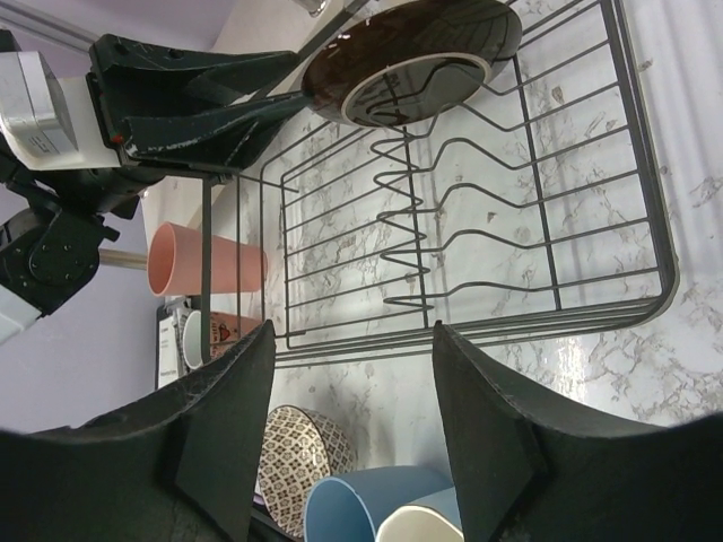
Would pulling the salmon-pink tumbler @ <176, 245> toward the light-blue mug @ <347, 507> mean dragging it to the left in the image?
Options: no | yes
no
If every pixel's x is replaced by the image width minus x, which side of the light-blue mug @ <347, 507> does the salmon-pink tumbler @ <176, 245> land on, right or left?
Options: left | right
right
Viewing this photo on a small screen that starts at the top and scrolls down, which of the salmon-pink tumbler @ <176, 245> or the light-blue mug @ <347, 507> comes into view last?
Options: the salmon-pink tumbler | the light-blue mug
the light-blue mug
